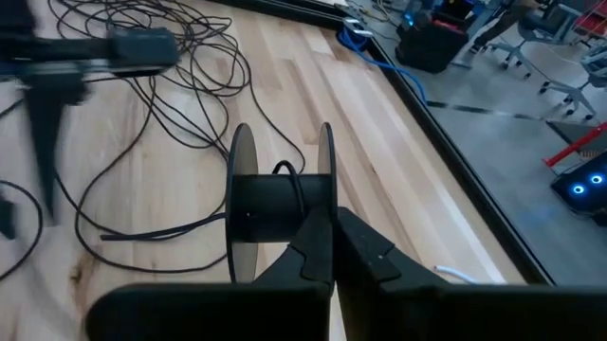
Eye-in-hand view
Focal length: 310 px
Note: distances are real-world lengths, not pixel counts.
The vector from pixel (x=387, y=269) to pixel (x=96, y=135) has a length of 0.30 m.
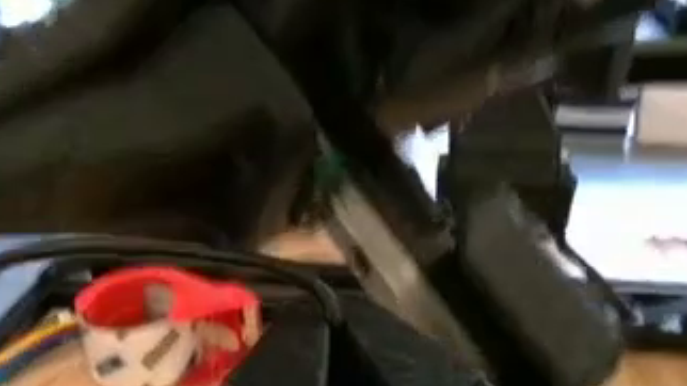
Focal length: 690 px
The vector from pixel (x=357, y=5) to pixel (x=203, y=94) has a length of 0.04 m.
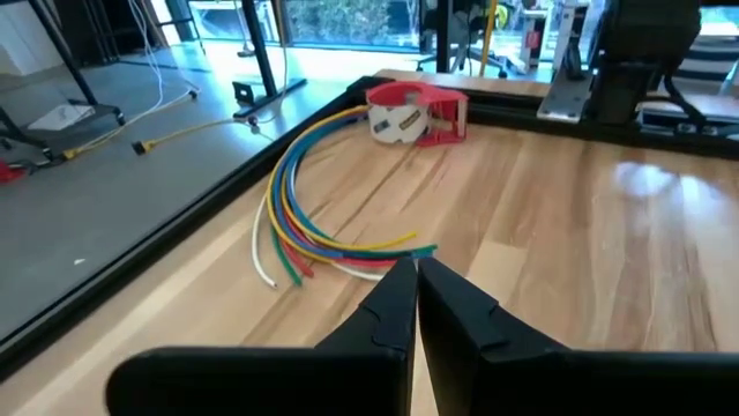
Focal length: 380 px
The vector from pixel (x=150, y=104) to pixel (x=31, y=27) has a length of 1.54 m.
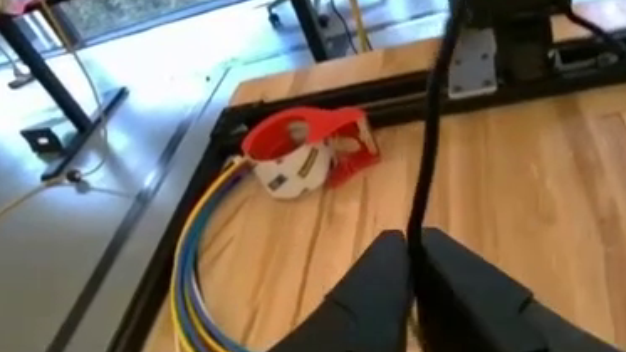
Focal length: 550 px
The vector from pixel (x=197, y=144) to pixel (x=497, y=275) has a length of 2.51 m.
